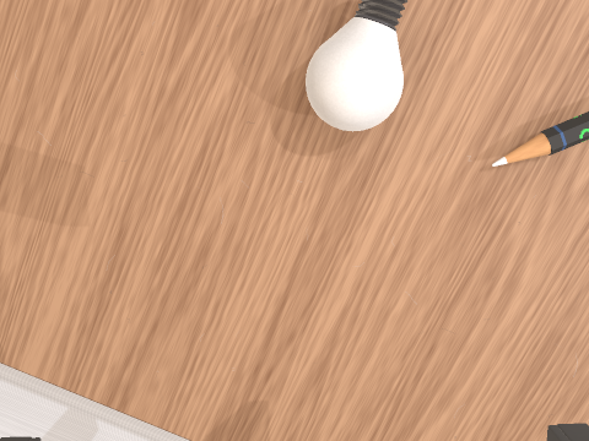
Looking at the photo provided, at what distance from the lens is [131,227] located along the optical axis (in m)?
0.240

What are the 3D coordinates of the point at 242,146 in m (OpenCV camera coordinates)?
(-0.022, -0.031, 0.231)

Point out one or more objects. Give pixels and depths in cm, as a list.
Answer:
- bulb [358, 69]: 18.7 cm

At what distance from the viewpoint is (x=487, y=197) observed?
231mm

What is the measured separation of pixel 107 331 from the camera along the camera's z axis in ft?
0.826

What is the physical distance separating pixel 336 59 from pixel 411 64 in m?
0.046

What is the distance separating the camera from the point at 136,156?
23.3 cm

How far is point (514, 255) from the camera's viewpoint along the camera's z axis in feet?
0.774

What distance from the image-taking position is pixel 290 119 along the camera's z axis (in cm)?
22.7

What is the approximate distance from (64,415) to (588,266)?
2.175 feet

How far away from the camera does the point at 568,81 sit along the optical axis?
0.720 ft

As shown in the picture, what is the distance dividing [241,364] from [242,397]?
0.056 feet

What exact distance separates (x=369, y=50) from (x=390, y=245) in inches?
3.41

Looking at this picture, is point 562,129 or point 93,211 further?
point 93,211

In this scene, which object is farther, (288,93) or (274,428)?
(274,428)

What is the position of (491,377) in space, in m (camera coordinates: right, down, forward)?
(0.090, 0.072, 0.249)

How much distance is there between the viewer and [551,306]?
0.788 ft
